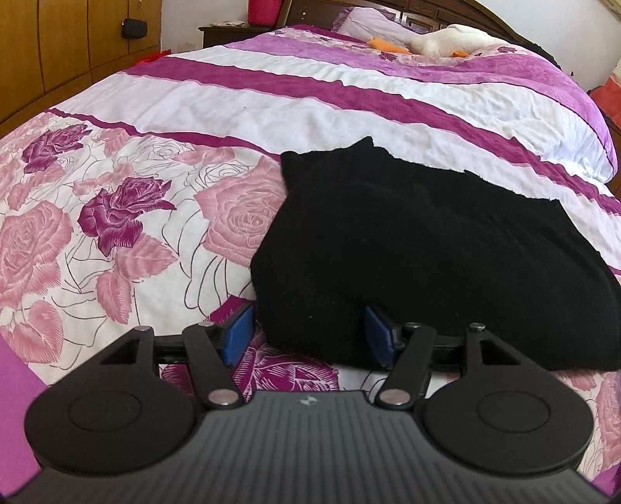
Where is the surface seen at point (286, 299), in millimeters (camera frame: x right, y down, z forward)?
(-13, 29, 148)

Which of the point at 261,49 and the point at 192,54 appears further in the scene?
the point at 261,49

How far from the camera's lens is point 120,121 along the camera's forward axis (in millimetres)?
316

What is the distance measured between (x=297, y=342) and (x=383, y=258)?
0.240 feet

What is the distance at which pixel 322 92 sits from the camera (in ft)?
1.55

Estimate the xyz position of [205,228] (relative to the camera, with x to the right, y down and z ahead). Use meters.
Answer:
(-0.073, -0.010, 0.191)

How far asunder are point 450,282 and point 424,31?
6.330 feet

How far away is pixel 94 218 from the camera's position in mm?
191

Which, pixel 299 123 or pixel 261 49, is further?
pixel 261 49

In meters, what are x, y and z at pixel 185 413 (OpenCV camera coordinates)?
(-0.027, 0.037, 0.051)

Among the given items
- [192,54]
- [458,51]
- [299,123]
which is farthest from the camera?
[458,51]

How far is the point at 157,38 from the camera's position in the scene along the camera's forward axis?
1704 millimetres

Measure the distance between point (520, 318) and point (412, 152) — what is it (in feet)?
0.84

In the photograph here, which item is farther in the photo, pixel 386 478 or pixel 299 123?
pixel 299 123

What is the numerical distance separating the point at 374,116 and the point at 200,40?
220.8cm

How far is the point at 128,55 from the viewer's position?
1.50 m

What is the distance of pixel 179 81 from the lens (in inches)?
18.00

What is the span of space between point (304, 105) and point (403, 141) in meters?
0.15

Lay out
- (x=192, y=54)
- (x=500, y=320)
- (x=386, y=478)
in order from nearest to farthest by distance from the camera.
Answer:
(x=386, y=478), (x=500, y=320), (x=192, y=54)

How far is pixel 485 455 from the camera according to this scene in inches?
1.42

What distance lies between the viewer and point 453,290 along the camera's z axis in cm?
15.8

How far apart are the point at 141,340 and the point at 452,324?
0.15m

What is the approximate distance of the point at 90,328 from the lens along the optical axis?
0.435ft
